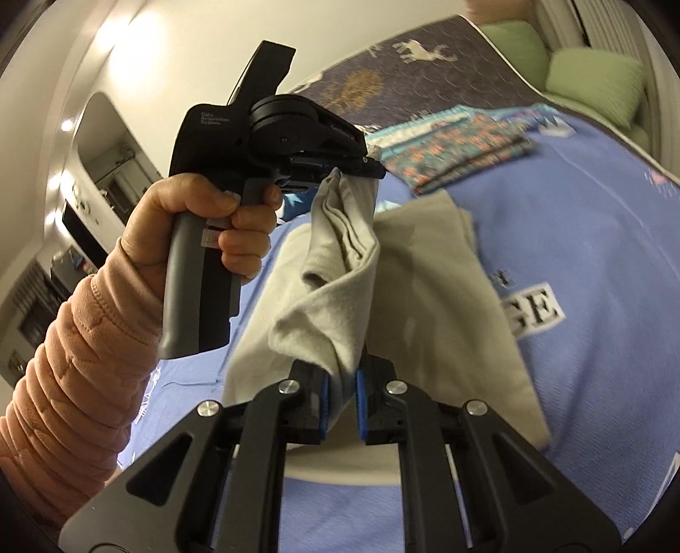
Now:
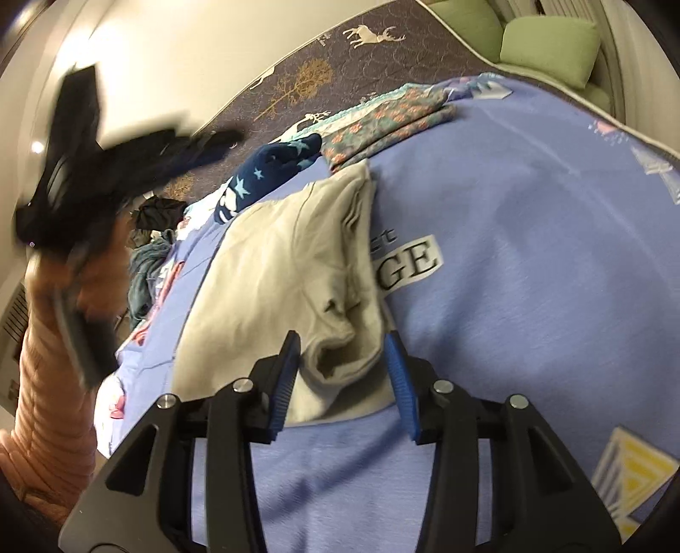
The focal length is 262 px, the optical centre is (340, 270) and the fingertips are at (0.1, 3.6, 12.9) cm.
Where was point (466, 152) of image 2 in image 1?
[554, 193]
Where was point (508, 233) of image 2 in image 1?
[615, 290]
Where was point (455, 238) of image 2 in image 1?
[570, 289]
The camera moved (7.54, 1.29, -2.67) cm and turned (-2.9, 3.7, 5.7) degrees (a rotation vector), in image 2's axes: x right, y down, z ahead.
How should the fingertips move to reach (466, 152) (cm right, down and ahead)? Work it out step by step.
Same point in image 1: (554, 193)
Lens distortion: too large to triangulate
Depth ≈ 23.7 cm
Right of the camera ≈ 13.5 cm
Down from the camera ≈ -12.6 cm
Offset = (right, down, depth) − fingertips = (13.5, -12.6, 23.7) − (0.1, 3.6, 12.9) = (13.4, -16.2, 10.8) cm
Between the fingers? no
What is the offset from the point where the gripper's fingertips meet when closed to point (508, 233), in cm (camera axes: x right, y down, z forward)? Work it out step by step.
Same point in image 1: (615, 290)
Lens distortion: too large to triangulate
Depth ≈ 14.7 cm
Right of the camera ≈ 11.1 cm
Down from the camera ≈ -2.4 cm
Offset = (right, down, depth) − fingertips = (11.1, -2.4, 14.7) − (0.1, 3.6, 12.9) = (11.0, -6.0, 1.8) cm
Between the fingers? no
